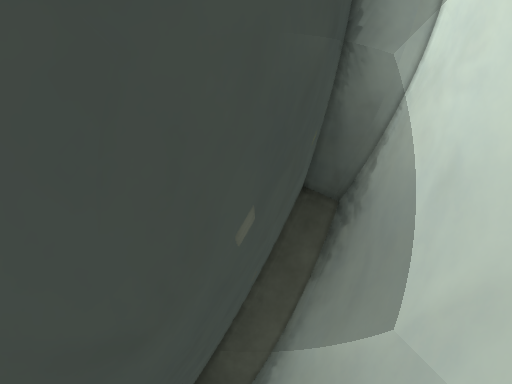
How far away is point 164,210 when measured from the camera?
0.150 m

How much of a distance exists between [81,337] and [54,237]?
0.097 metres

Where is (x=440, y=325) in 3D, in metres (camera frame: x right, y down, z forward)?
(0.302, 0.219, 0.182)

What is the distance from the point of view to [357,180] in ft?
4.695

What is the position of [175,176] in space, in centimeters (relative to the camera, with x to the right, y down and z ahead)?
(-6.1, -1.2, 14.7)

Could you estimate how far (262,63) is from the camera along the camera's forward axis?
0.190 m

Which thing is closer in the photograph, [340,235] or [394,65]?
[394,65]

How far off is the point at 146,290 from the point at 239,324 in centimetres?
157.2

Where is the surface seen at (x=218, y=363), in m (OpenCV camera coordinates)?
(-0.303, 1.387, 1.219)

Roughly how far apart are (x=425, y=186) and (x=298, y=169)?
2.000ft

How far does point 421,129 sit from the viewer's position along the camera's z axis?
54.3cm

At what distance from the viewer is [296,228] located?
5.906 ft

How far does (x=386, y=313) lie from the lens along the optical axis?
36.2 cm

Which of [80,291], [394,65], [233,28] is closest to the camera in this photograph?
[80,291]

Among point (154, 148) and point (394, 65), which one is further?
point (394, 65)

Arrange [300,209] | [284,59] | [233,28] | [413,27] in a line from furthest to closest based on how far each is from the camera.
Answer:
1. [300,209]
2. [413,27]
3. [284,59]
4. [233,28]

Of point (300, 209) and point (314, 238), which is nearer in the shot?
point (314, 238)

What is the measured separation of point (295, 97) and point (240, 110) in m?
0.225

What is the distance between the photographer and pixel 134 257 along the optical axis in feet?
0.432

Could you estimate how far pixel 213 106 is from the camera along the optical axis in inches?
5.99

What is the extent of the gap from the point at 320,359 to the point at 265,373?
839mm

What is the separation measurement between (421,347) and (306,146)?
85.7 cm

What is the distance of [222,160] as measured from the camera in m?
0.209
